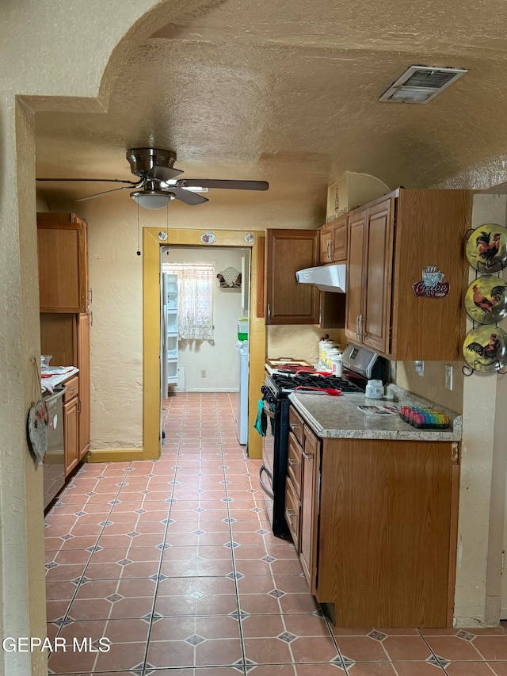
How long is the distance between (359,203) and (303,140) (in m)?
0.78

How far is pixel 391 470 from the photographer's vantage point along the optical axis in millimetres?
2598

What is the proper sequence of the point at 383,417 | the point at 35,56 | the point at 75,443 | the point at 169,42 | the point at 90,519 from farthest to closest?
the point at 75,443, the point at 90,519, the point at 383,417, the point at 169,42, the point at 35,56

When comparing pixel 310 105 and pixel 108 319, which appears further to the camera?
pixel 108 319

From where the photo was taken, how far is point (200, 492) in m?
4.30

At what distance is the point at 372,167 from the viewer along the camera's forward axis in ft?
11.2

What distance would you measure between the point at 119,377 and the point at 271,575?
258cm

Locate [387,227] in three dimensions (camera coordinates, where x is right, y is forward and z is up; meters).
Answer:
(0.64, 2.61, 0.53)

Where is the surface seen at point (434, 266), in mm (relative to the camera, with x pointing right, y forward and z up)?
(830, 2520, 327)

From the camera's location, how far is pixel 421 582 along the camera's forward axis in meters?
2.62

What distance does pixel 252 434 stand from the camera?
5.21m

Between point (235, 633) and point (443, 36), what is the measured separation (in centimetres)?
252

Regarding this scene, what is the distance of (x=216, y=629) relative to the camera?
8.43 feet

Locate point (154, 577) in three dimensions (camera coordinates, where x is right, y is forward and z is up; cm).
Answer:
(-54, 303, -132)

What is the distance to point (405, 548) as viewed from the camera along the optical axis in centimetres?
262

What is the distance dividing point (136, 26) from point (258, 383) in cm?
413

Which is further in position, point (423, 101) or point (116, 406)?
point (116, 406)

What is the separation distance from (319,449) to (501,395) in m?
0.88

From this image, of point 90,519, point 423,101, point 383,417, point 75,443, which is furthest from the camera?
point 75,443

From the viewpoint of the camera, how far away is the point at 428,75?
1980 mm

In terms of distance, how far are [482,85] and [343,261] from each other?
1.67 metres

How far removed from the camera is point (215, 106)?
243 centimetres

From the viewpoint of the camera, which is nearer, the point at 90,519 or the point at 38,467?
the point at 38,467
